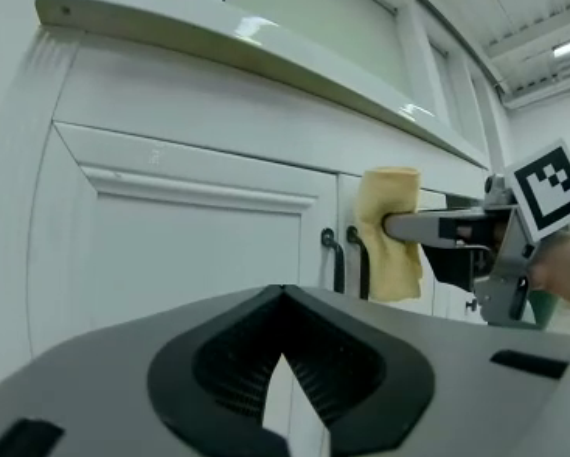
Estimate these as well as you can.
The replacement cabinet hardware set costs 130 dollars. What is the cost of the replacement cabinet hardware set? 130 dollars
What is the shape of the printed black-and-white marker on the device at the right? Square
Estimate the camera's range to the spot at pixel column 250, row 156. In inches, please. 8.4 inches
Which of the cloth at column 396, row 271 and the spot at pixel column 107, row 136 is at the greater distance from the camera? the cloth at column 396, row 271
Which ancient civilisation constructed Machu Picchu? The Inca civilisation
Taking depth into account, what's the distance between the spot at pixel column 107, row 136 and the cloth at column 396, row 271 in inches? 12.0 inches
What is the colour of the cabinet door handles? Black
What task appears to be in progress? A gripper appears to be wiping a cabinet door with a cloth.
